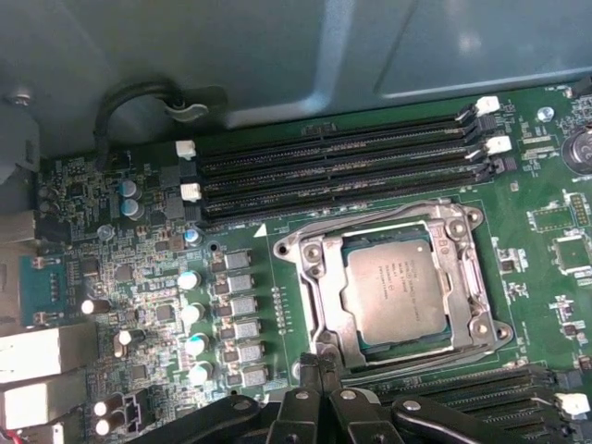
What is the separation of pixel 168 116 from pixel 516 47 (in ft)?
0.512

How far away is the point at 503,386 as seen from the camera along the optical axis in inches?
6.34

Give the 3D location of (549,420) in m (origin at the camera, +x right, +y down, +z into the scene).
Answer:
(0.109, 0.083, 0.155)

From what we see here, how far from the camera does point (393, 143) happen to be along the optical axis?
18.1cm

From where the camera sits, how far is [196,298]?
16.8 centimetres

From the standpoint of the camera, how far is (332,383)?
12.2 cm

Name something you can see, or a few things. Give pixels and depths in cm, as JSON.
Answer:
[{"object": "green motherboard", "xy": [555, 305], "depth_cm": 17.2}, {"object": "thin locking levers", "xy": [369, 220], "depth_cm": 17.4}, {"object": "cpu cover", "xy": [324, 287], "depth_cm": 16.5}]

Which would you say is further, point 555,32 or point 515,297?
point 515,297

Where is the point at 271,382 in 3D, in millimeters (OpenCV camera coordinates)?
(-11, 70, 163)

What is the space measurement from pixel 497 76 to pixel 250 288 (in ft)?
0.520

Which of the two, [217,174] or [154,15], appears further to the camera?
[217,174]

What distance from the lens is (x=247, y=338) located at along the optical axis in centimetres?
16.4

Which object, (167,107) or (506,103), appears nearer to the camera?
(167,107)

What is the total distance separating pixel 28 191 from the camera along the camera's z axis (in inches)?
6.55

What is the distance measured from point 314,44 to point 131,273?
12.8 centimetres

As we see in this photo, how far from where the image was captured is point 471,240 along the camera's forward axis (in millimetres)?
170

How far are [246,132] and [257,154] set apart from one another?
14 mm

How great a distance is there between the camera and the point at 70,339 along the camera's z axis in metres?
0.145
